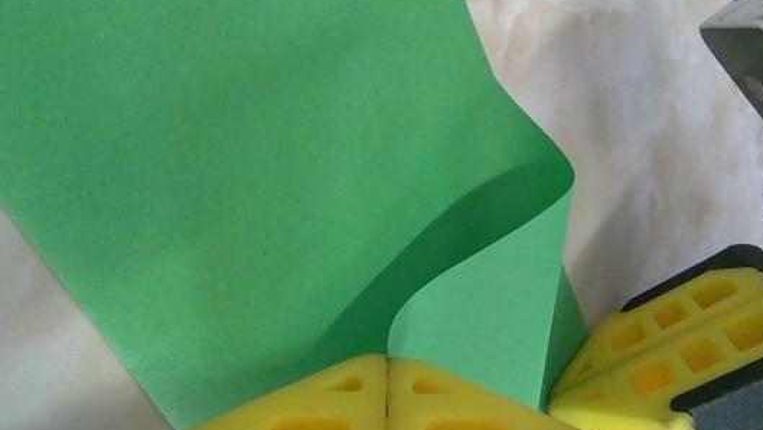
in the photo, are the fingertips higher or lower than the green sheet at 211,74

lower

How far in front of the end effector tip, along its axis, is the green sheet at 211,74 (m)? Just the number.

0.018

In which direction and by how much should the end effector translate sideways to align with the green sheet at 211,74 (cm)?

left: 2.8

